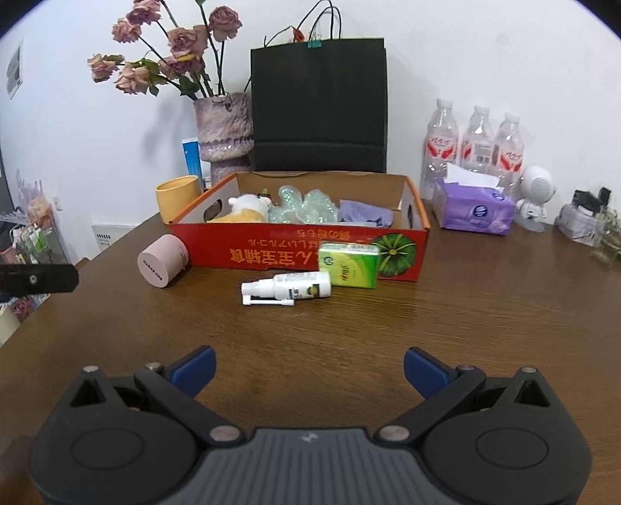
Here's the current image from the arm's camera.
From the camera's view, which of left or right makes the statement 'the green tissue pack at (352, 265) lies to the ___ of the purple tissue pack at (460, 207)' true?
Left.

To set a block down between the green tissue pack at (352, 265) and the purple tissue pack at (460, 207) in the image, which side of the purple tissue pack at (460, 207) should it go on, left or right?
Left.

